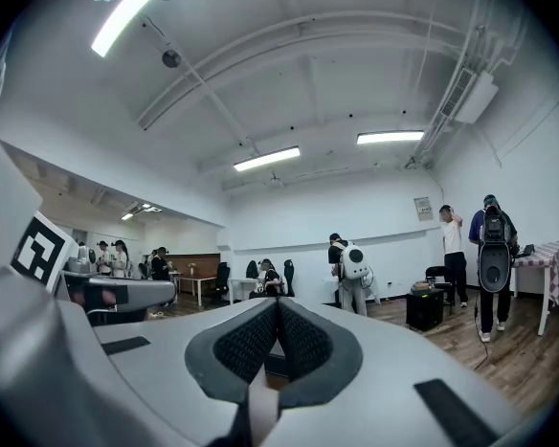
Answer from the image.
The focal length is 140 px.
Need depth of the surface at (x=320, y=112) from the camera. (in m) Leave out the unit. 2.216
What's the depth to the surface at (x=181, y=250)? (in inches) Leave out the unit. 204.7
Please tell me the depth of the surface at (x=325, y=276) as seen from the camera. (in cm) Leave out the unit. 344.7
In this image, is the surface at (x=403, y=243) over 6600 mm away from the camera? No
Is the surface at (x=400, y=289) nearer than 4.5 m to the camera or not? Yes
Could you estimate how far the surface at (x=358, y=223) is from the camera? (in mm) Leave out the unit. 3406
